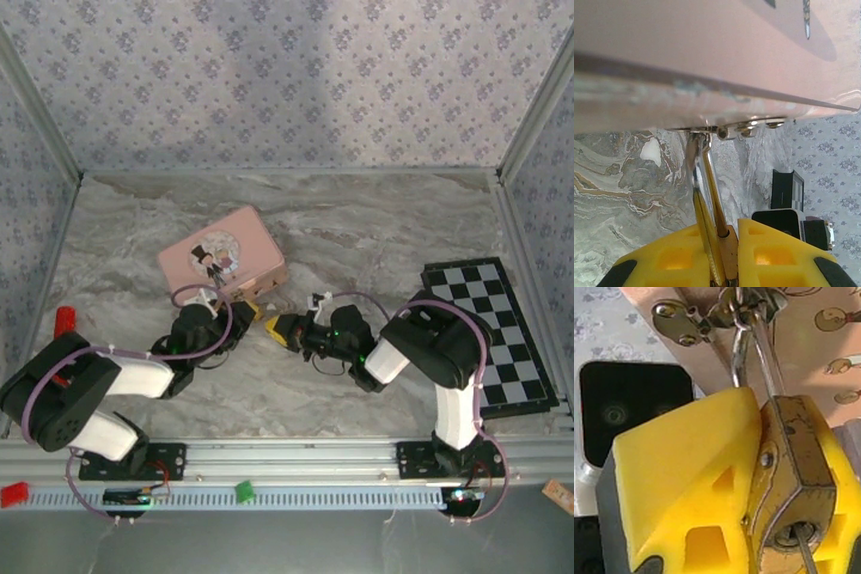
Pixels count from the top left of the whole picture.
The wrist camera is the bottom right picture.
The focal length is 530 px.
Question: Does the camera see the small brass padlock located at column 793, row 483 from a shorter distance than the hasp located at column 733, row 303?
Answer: Yes.

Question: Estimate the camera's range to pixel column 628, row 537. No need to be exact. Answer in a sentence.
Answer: Pixel column 628, row 537 is at a depth of 12 cm.

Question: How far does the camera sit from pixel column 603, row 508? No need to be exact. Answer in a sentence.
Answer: The z-distance from the camera to pixel column 603, row 508 is 15 cm.

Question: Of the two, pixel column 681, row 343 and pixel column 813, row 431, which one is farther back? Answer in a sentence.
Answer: Of the pair pixel column 681, row 343 and pixel column 813, row 431, the one farther out is pixel column 681, row 343.

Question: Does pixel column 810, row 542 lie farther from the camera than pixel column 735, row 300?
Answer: No.

